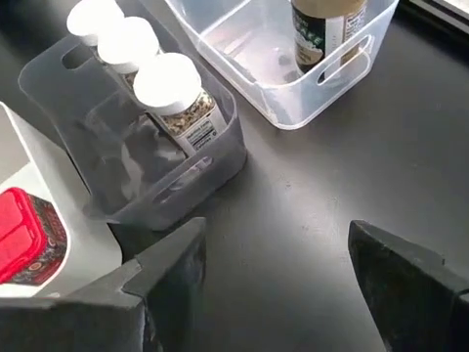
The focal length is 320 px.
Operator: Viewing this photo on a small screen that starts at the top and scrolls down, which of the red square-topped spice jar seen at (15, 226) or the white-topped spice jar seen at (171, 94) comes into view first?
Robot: the white-topped spice jar
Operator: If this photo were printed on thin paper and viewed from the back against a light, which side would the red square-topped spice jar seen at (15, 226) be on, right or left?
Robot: right
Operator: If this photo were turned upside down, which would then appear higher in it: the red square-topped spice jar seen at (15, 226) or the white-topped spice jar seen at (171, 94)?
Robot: the red square-topped spice jar
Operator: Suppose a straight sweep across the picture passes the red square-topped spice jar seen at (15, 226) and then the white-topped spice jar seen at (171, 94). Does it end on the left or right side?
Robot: right
